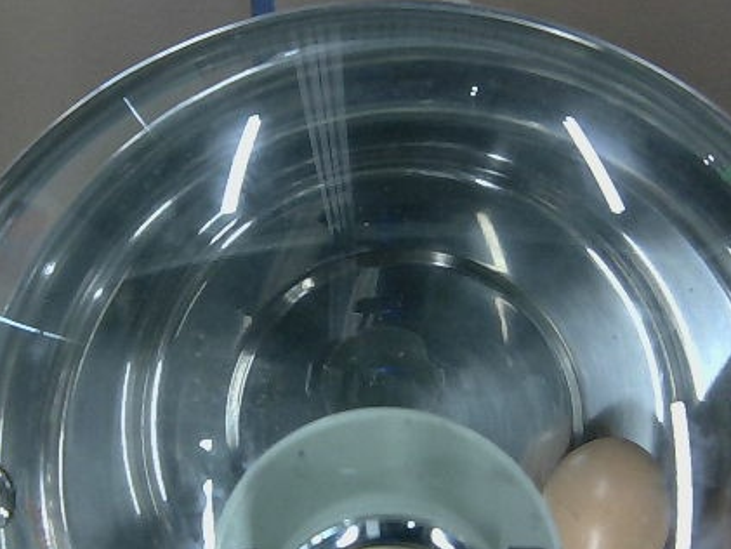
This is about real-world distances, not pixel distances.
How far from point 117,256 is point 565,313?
161 millimetres

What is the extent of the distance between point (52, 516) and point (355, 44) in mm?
155

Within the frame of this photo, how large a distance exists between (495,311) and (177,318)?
119 mm

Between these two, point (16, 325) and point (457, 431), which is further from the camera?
point (16, 325)

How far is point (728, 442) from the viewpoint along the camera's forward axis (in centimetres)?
24.7

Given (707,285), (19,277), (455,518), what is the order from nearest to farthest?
(455,518) → (19,277) → (707,285)

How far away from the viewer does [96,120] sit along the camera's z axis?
194 mm

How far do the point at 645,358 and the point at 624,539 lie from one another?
0.201 feet

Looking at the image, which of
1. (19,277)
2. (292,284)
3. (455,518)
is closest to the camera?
(455,518)

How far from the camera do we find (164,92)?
0.199 m

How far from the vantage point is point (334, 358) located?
309mm

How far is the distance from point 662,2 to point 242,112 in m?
0.206

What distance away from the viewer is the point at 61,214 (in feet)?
0.661

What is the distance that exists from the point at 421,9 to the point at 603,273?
0.113 metres

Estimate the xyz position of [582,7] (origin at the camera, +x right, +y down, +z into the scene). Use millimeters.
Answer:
(88, -108, 334)

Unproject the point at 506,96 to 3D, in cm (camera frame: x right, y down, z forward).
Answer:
(3.6, -4.6, 21.1)

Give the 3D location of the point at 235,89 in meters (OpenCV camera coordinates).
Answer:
(-0.034, -0.048, 0.206)

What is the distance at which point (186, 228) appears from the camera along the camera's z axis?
0.245m

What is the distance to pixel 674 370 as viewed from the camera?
268 mm

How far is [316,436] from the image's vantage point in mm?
163

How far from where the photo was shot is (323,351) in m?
0.310

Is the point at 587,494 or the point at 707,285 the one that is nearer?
the point at 707,285
